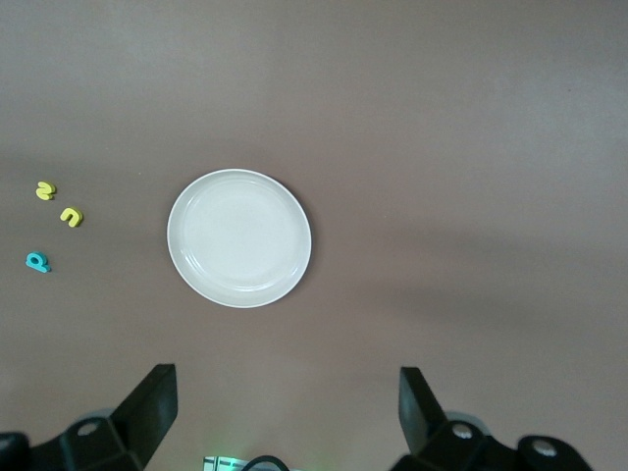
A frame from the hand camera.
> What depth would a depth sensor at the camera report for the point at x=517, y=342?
57.1 centimeters
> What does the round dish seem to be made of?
It seems to be made of glazed ceramic.
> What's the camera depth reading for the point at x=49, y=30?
47.9 centimeters
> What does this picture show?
A white plate and a few small colourful letter-shaped pieces lie on a plain brownish-grey surface, with dark gripper fingers at the bottom edge.
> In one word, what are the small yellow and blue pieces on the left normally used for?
Spelling
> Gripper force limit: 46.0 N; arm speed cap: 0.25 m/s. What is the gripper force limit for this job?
46.0 N
